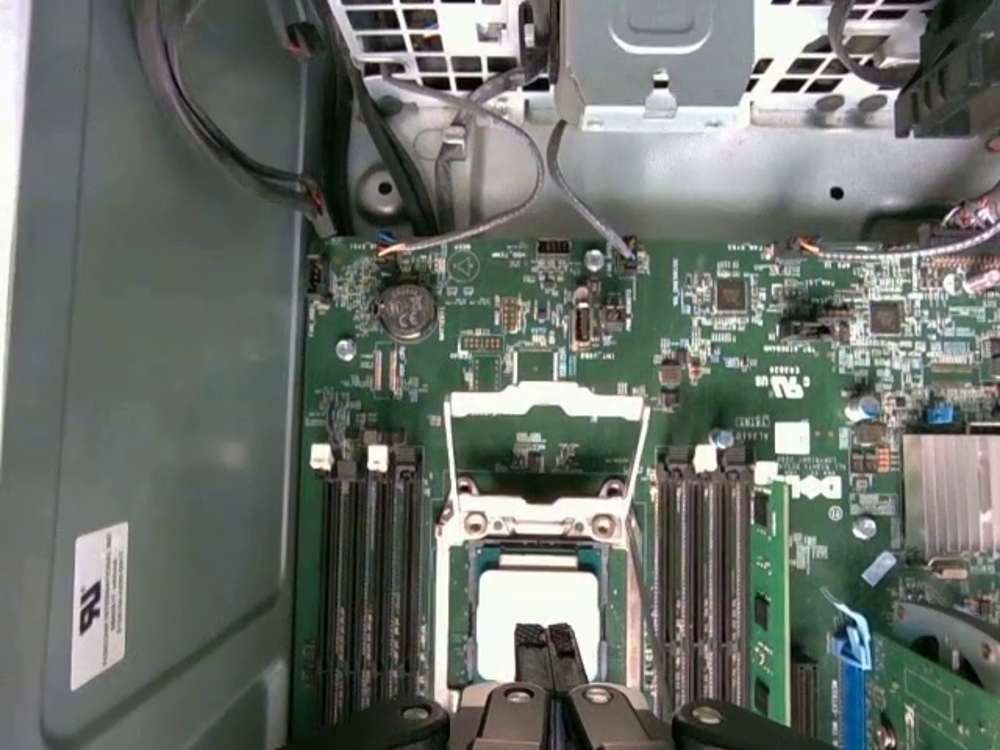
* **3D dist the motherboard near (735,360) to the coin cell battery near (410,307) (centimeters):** 12.4
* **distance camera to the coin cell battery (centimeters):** 23.2
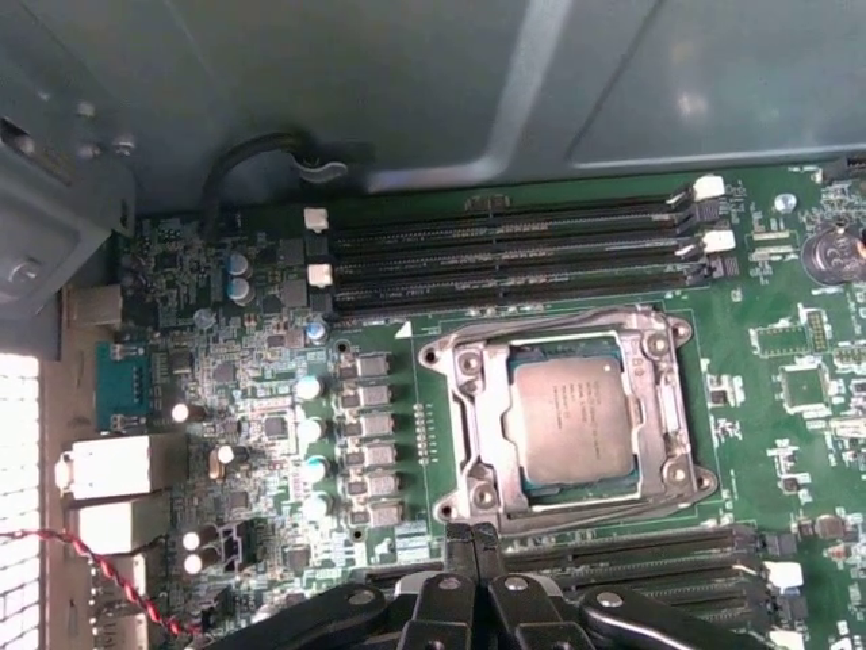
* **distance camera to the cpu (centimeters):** 18.7
